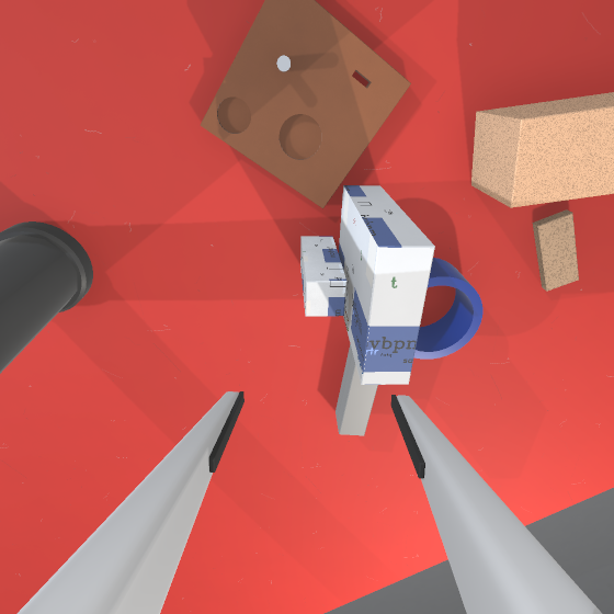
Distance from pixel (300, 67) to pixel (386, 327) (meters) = 0.219m
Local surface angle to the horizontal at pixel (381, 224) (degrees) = 90°
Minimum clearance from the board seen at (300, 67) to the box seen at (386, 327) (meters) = 0.005m
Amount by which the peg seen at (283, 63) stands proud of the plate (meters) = 0.019m
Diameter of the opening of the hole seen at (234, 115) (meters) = 0.028m
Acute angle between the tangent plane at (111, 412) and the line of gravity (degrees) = 90°
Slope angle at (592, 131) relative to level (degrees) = 0°
